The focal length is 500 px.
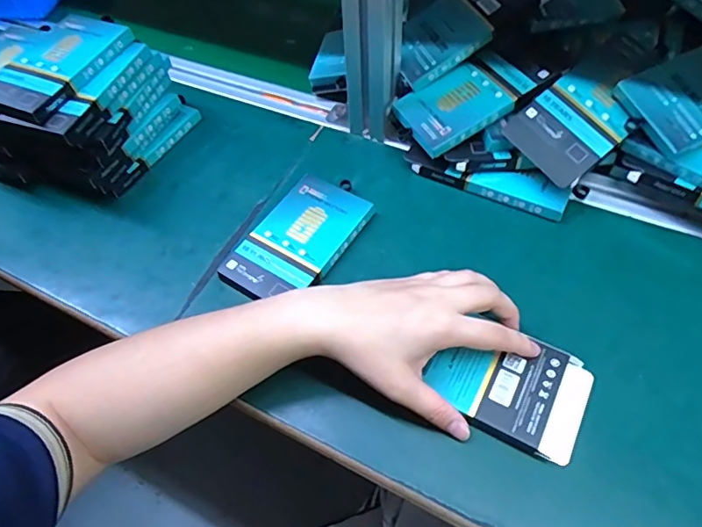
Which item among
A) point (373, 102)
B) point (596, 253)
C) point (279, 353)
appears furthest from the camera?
point (373, 102)

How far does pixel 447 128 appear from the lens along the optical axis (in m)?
0.46

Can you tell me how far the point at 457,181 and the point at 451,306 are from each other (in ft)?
0.55

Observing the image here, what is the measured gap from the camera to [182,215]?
0.48 meters

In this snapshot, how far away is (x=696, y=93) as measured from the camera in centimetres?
43.1

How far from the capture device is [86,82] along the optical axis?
17.95 inches

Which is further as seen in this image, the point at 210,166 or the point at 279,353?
the point at 210,166

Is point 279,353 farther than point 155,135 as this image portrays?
No

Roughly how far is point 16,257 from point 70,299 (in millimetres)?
87

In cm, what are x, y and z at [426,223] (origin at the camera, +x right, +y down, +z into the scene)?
(7.0, -3.8, 47.3)

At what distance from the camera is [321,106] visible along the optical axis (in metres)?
0.56

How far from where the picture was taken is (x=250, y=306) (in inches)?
13.97

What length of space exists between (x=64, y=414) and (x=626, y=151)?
19.36 inches

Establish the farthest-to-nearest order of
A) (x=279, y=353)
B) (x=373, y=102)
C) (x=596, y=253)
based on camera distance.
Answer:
1. (x=373, y=102)
2. (x=596, y=253)
3. (x=279, y=353)

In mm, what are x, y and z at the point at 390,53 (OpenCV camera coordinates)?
(36, -194, 462)

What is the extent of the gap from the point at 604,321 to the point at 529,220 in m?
0.11

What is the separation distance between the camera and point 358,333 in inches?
13.09

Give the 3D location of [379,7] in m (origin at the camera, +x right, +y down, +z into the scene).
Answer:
(0.023, -0.213, 0.417)

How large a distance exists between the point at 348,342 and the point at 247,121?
0.33m

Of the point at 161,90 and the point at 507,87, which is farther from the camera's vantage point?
the point at 161,90

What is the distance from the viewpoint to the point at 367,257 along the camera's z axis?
0.45 meters

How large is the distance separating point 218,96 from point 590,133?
1.324ft

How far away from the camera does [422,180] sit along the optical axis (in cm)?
49.7
